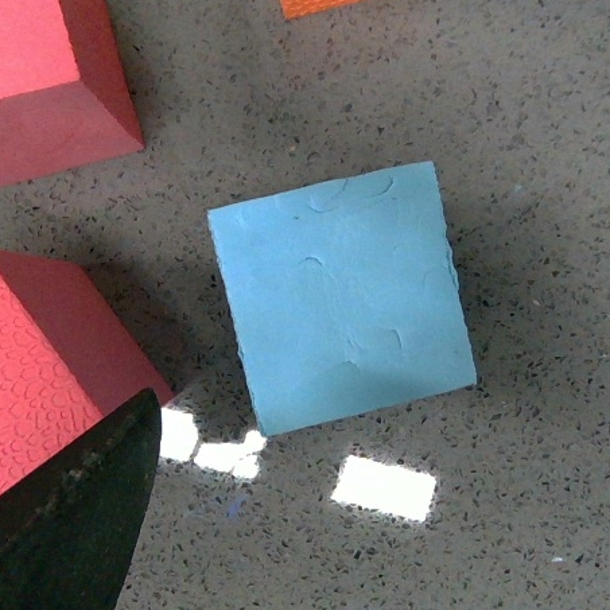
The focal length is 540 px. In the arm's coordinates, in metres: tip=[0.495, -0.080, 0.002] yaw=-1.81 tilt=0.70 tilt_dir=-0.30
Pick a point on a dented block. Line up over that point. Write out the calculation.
Dented block: pixel (16, 96)
Spot straight below the gripper: (363, 410)
Gap right in the image: about -0.088 m
Gap up in the image: about 0.074 m
Image right, in the arm's axes = (cos(yaw), sin(yaw)) = (cos(-1.81), sin(-1.81)) = (-0.237, -0.972)
Image up, in the arm's axes = (-sin(yaw), cos(yaw)) = (0.972, -0.237)
Move = gap right * image right + gap up * image up = -0.088 * (-0.237, -0.972) + 0.074 * (0.972, -0.237) = (0.093, 0.068) m
Target = tip + move = (0.495, -0.080) + (0.093, 0.068) = (0.588, -0.012) m
Distance to move = sqrt(0.093^2 + 0.068^2) = 0.115 m
Lined up before moving (within 0.02 m)? 0.115 >= 0.02, so no
